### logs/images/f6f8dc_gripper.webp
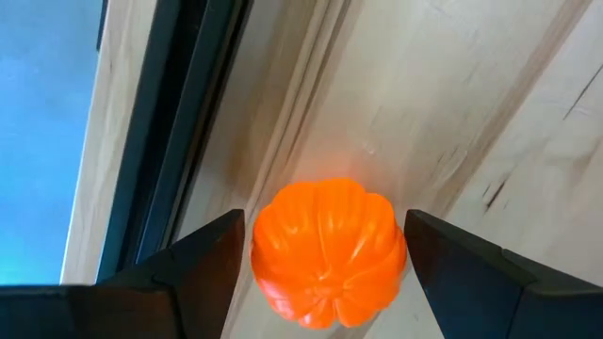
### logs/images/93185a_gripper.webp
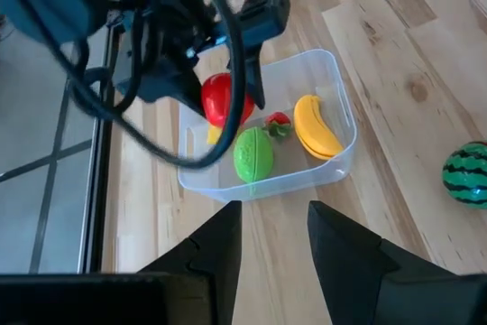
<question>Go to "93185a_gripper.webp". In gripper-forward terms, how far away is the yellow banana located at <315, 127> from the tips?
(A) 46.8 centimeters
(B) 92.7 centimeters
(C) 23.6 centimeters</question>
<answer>C</answer>
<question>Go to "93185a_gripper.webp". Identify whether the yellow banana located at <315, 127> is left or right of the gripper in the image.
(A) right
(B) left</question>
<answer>A</answer>
